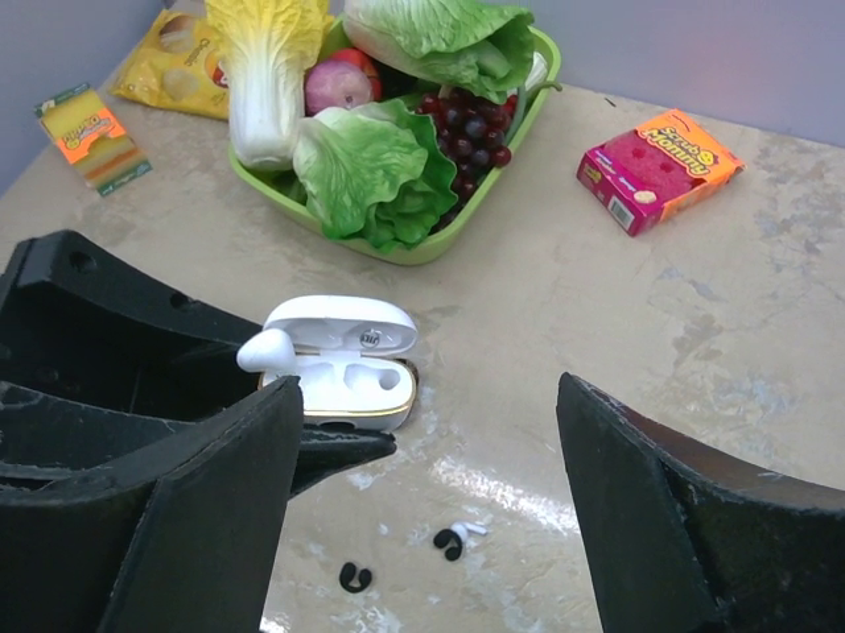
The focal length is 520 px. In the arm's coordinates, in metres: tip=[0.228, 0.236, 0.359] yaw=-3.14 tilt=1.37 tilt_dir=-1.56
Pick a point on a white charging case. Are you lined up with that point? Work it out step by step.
White charging case: at (345, 336)
Going straight down, the gripper lands at: (448, 530)
Gap right in the image ≈ -0.031 m
Gap up in the image ≈ 0.027 m
Image right, in the arm's axes = (cos(yaw), sin(yaw)) = (cos(-3.14), sin(-3.14)) = (-1.000, -0.002)
Image up, in the arm's axes = (-sin(yaw), cos(yaw)) = (0.002, -1.000)
Move = gap right * image right + gap up * image up = -0.031 * (-1.000, -0.002) + 0.027 * (0.002, -1.000) = (0.031, -0.027) m
New position = tip + move = (0.228, 0.236) + (0.031, -0.027) = (0.259, 0.209) m
Distance to move = sqrt(0.031^2 + (-0.027)^2) = 0.041 m
Lined up (within 0.02 m)? 0.041 >= 0.02, so no
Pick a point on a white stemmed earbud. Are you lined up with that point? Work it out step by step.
White stemmed earbud: at (268, 352)
Going straight down, the gripper lands at: (448, 530)
Gap right in the image ≈ -0.052 m
Gap up in the image ≈ 0.016 m
Image right, in the arm's axes = (cos(yaw), sin(yaw)) = (cos(-3.14), sin(-3.14)) = (-1.000, -0.002)
Image up, in the arm's axes = (-sin(yaw), cos(yaw)) = (0.002, -1.000)
Move = gap right * image right + gap up * image up = -0.052 * (-1.000, -0.002) + 0.016 * (0.002, -1.000) = (0.052, -0.016) m
New position = tip + move = (0.228, 0.236) + (0.052, -0.016) = (0.280, 0.220) m
Distance to move = sqrt(0.052^2 + (-0.016)^2) = 0.054 m
Lined up (within 0.02 m)? 0.054 >= 0.02, so no
